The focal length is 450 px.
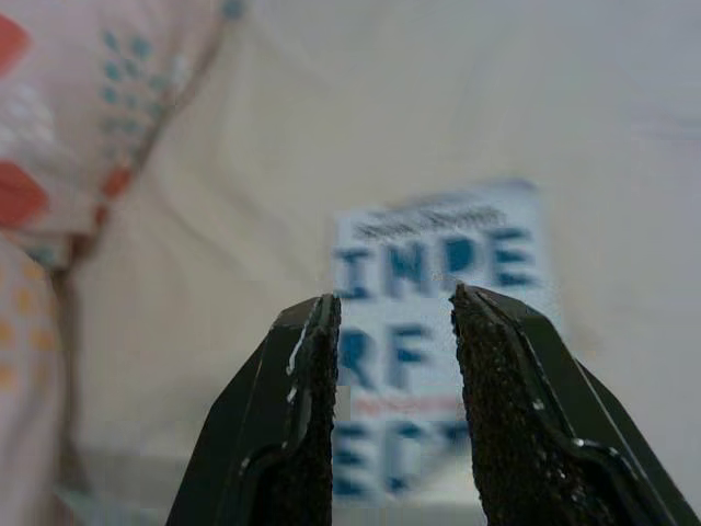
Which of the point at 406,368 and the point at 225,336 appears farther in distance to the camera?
the point at 225,336

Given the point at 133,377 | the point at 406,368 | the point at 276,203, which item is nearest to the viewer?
the point at 406,368

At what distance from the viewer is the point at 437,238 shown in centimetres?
29.4

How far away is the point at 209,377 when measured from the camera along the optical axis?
0.962 ft

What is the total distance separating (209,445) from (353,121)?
0.358m

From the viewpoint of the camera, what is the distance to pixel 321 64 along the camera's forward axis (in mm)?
433

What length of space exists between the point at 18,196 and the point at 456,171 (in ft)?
0.969

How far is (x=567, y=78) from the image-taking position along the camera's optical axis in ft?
1.257

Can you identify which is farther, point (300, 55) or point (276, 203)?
point (300, 55)

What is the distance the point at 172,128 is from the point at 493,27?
0.325 m

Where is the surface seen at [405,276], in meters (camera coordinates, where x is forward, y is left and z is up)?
(0.288, -0.033, -0.009)

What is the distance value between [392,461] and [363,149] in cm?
24.0

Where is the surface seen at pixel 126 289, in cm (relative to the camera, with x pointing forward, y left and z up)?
(33.8, 17.5, -2.0)

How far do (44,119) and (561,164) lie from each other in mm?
362

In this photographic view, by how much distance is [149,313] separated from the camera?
1.064ft

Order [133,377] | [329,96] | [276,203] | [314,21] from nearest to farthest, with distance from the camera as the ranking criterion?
[133,377] → [276,203] → [329,96] → [314,21]

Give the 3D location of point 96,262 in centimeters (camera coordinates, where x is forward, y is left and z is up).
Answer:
(35.7, 20.9, 0.1)

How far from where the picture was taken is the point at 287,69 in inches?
17.15

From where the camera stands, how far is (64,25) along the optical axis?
0.304 metres

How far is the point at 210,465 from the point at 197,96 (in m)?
0.441

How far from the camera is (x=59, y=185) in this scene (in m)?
0.296

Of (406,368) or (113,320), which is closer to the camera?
(406,368)

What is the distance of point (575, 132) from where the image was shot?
13.88 inches
